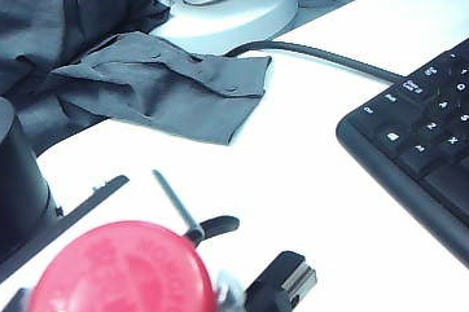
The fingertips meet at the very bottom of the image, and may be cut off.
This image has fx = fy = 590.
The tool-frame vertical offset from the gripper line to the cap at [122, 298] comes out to 0.5 centimetres up.
